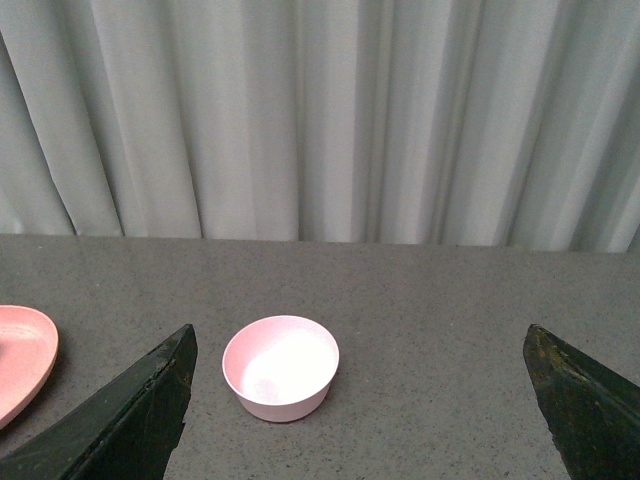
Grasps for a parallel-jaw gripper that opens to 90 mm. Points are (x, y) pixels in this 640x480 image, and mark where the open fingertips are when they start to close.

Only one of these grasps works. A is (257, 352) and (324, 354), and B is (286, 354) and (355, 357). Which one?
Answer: B

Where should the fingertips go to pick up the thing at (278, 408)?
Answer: [[306, 371], [356, 369]]

